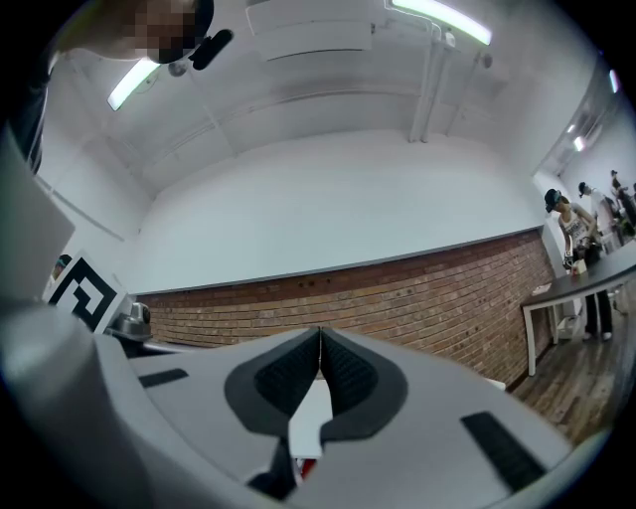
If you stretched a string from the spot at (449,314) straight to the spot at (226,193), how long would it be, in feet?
7.5
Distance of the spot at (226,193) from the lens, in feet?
4.6
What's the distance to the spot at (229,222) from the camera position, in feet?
3.9
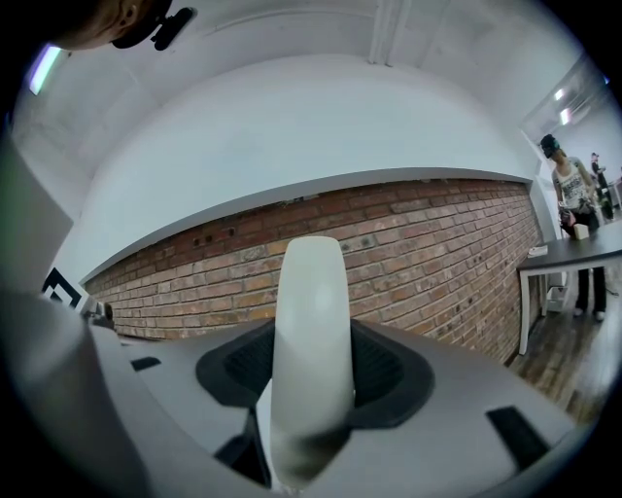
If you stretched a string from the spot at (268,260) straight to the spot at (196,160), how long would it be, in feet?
1.9
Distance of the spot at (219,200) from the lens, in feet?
1.5
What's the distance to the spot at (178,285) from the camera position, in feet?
1.8
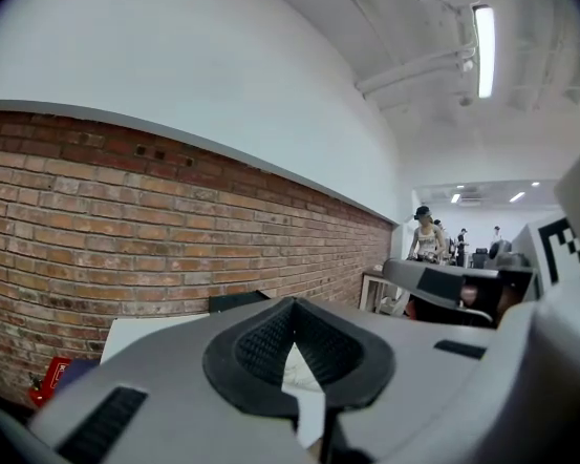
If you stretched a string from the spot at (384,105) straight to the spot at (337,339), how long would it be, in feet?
10.2
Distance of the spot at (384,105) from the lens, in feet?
6.1
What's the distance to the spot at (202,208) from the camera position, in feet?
2.0
